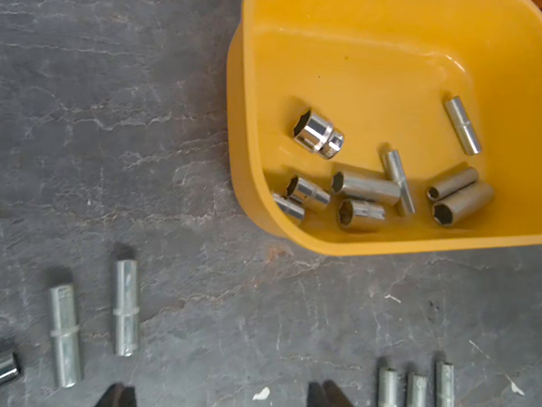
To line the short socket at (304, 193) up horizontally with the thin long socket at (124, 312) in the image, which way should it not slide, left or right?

right

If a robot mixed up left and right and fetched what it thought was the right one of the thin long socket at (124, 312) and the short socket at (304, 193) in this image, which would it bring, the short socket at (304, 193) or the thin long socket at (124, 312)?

the thin long socket

